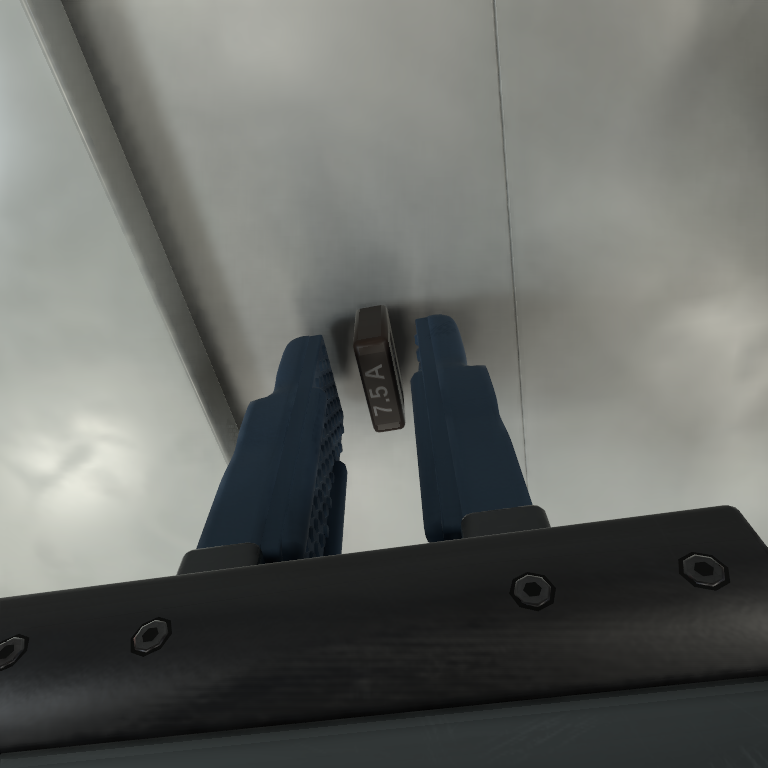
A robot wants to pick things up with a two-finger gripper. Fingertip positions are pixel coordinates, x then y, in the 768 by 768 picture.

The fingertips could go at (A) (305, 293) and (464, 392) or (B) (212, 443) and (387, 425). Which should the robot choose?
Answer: A

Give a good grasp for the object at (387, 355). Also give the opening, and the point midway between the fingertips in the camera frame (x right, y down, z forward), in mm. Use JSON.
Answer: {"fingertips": [[325, 366], [436, 347]], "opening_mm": 32, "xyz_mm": [-1, -8, 156]}

